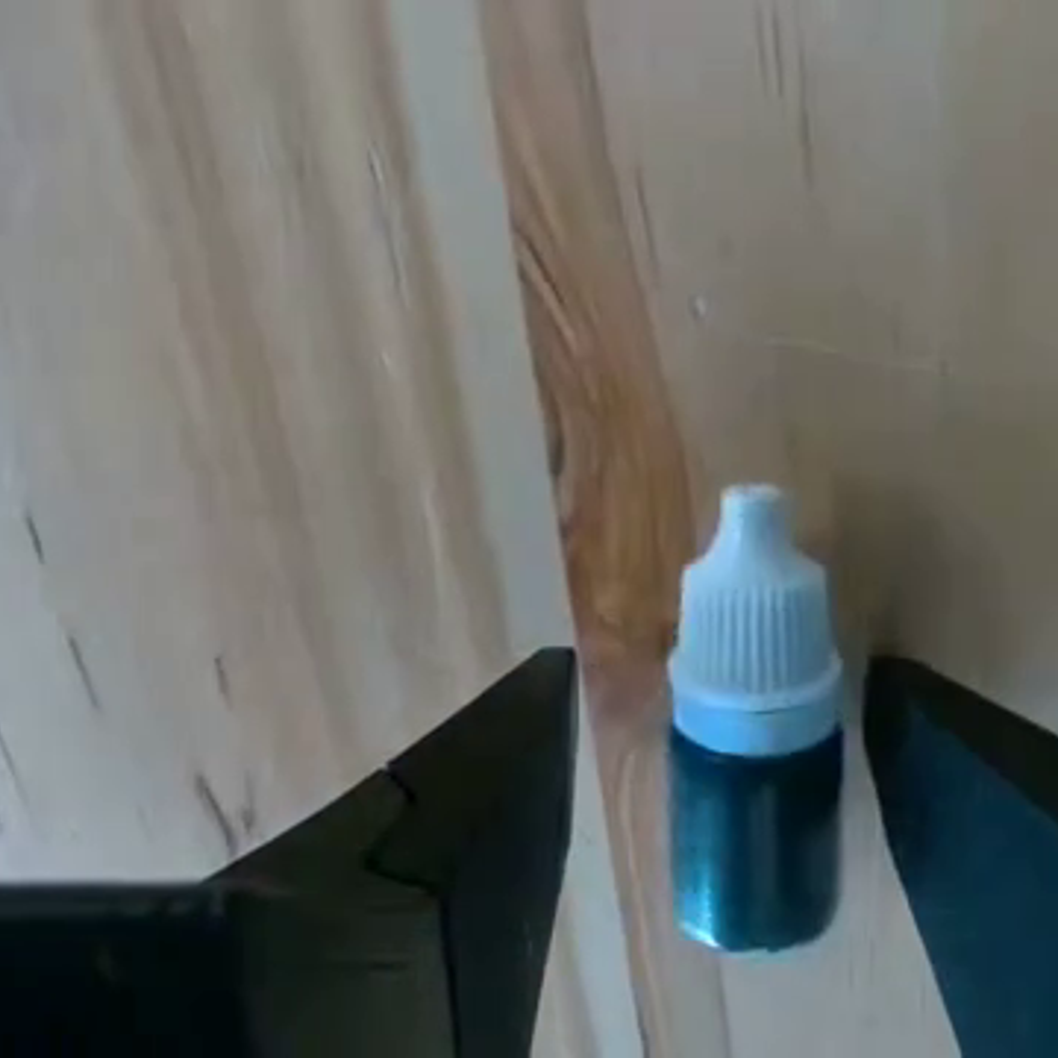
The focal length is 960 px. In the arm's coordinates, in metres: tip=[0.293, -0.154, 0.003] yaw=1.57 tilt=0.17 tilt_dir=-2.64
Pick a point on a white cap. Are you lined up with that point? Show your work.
White cap: at (753, 627)
Going straight down, the gripper lands at: (743, 702)
Gap right in the image ≈ 0.001 m
Gap up in the image ≈ 0.013 m
Image right, in the arm's axes = (cos(yaw), sin(yaw)) = (cos(1.57), sin(1.57)) = (0.001, 1.000)
Image up, in the arm's axes = (-sin(yaw), cos(yaw)) = (-1.000, 0.001)
Move = gap right · image right + gap up · image up = 0.001 · (0.001, 1.000) + 0.013 · (-1.000, 0.001) = (-0.013, 0.001) m
Goal = tip + move = (0.293, -0.154) + (-0.013, 0.001) = (0.280, -0.153) m
Distance to move = √((-0.013)² + 0.001²) = 0.013 m
Lined up (within 0.02 m)? 0.013 < 0.02, so yes
